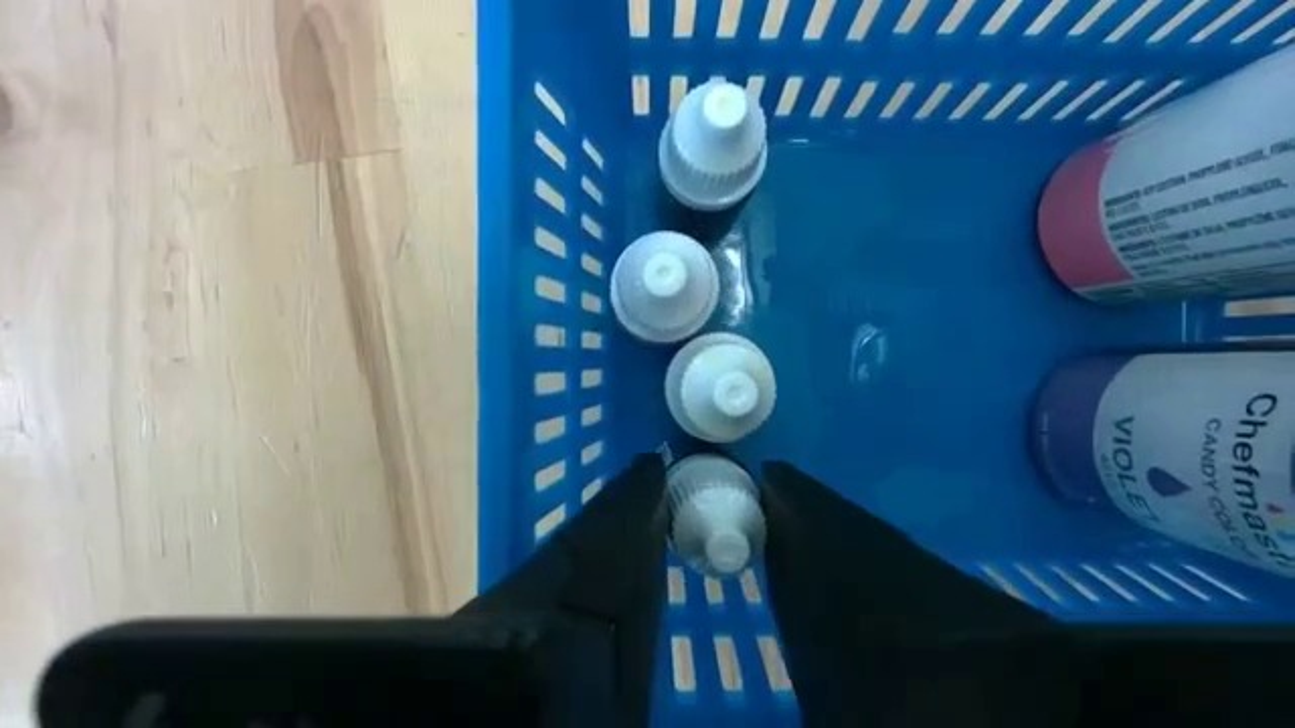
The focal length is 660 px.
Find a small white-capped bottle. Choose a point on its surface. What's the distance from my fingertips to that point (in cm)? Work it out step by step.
Where the fingertips would meet: at (714, 485), depth ≈ 11.0 cm
Small white-capped bottle: at (721, 387), depth ≈ 9.5 cm
Ahead = object depth - fingertip depth = 9.5 - 11.0 = -1.5 cm
Right of the fingertips ≈ 0.0 cm
Down from the fingertips ≈ -1.7 cm
Total distance = sqrt(ahead^2 + right^2 + down^2) = sqrt((-1.5)^2 + 0.0^2 + (-1.7)^2) = 2.3 cm
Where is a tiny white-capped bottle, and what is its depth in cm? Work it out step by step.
Position in the image: (717, 516)
Edges: (714, 456), (720, 576)
Apparent span = sqrt((720 - 714)^2 + (576 - 456)^2) = 120 px
Physical span ≈ 1.7 cm
Depth = focal length * physical span / apparent span = 660 * 1.7 / 120 = 9.3 cm
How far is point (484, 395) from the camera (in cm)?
8.3
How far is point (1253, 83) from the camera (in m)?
0.09
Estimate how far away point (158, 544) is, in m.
0.14
